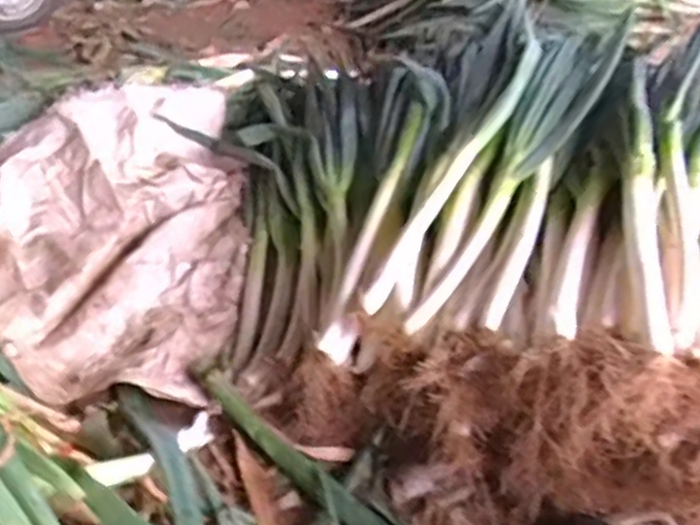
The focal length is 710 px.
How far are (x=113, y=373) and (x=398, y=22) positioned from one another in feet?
4.559

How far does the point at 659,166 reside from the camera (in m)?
0.952

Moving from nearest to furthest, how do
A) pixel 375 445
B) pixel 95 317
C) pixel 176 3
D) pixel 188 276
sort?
pixel 375 445
pixel 95 317
pixel 188 276
pixel 176 3

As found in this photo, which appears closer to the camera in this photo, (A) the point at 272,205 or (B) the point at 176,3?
(A) the point at 272,205

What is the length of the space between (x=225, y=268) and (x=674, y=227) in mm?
697

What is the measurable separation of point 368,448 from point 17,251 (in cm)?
67.5

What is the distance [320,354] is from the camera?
0.910 m

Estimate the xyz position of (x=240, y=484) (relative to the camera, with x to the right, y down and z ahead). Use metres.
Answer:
(-0.138, 0.279, 0.880)

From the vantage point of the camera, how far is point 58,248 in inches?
45.53

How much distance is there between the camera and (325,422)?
93.2 centimetres

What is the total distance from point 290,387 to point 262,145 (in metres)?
0.593

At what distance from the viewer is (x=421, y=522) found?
844mm

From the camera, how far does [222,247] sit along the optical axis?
124.0 centimetres

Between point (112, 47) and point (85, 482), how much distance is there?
63.60 inches

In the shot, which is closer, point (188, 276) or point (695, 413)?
point (695, 413)

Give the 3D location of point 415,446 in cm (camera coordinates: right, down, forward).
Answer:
(8.2, 23.3, 89.6)

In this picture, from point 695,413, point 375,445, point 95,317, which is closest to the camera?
point 695,413

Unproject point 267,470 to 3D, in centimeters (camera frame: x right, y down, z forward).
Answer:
(-10.6, 26.6, 90.0)

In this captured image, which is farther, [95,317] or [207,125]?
[207,125]

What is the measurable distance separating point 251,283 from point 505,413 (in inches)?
20.10

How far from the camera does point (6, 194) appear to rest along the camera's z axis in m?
1.232

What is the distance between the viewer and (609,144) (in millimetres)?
1055

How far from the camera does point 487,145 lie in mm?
1117
